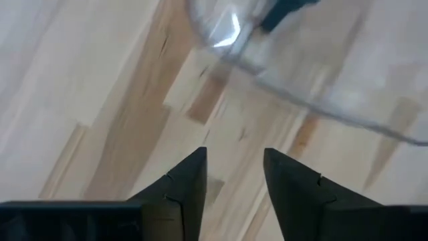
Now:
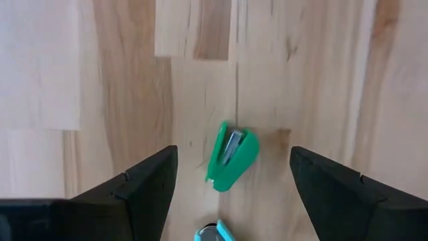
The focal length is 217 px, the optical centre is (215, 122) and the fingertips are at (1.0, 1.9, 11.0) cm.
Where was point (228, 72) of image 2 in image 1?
[202, 132]
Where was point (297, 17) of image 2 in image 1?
[254, 118]
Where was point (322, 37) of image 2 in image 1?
[264, 135]
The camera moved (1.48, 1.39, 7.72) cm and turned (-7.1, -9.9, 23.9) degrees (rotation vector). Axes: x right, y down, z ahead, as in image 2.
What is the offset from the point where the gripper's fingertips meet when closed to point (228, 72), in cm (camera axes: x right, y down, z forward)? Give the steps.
Same point in image 1: (202, 132)
Lens distortion: small
Corrected for the turn = (202, 132) rotated by (7.1, 9.9, -23.9) degrees = (238, 102)
Disparity in y = 102 - 72 = 30 px
Pixels from centre = 102 - 122 = -20 px
Depth = (focal length * move down - pixels from centre * move ahead) / disparity = (217 * 1.39 - (-20) * 7.72) / 30 = (301.63 - (-154.4)) / 30 = 456.03 / 30 = 15.2 cm
Right of the camera = (x - centre x) * depth / focal length = (228 - 215) * 15.2 / 217 = 0.9 cm
Down from the camera = (y - centre y) * depth / focal length = (72 - 122) * 15.2 / 217 = -3.5 cm
Offset = (right, down, depth) - fingertips = (0.9, -3.5, 15.2) - (1.0, 1.9, 11.0) = (-0.1, -5.4, 4.2) cm
Between the fingers? no
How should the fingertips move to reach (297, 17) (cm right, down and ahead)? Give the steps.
Same point in image 1: (254, 118)
Lens distortion: small
Corrected for the turn = (254, 118) rotated by (7.1, 9.9, -23.9) degrees = (283, 66)
Disparity in y = 66 - 17 = 49 px
Pixels from centre = 66 - 122 = -56 px
Depth = (focal length * move down - pixels from centre * move ahead) / disparity = (217 * 1.39 - (-56) * 7.72) / 49 = (301.63 - (-432.32)) / 49 = 733.95 / 49 = 15.0 cm
Right of the camera = (x - centre x) * depth / focal length = (297 - 215) * 15.0 / 217 = 5.7 cm
Down from the camera = (y - centre y) * depth / focal length = (17 - 122) * 15.0 / 217 = -7.3 cm
Offset = (right, down, depth) - fingertips = (5.7, -7.3, 15.0) - (1.0, 1.9, 11.0) = (4.7, -9.2, 4.0) cm
Between the fingers? no
